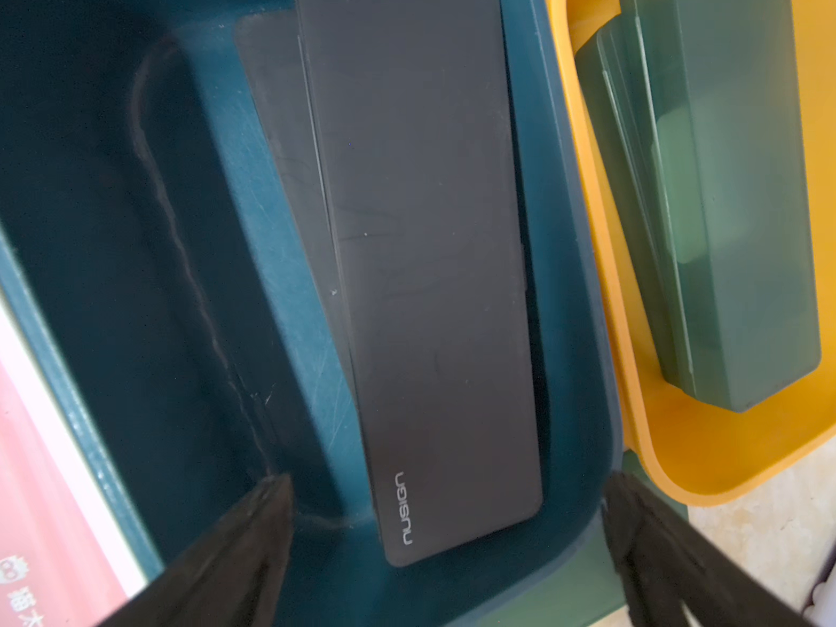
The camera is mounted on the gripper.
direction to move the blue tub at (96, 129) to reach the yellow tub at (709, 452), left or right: right
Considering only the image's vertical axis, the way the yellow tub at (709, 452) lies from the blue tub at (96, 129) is down.
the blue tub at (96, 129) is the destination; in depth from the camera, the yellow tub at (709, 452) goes closer
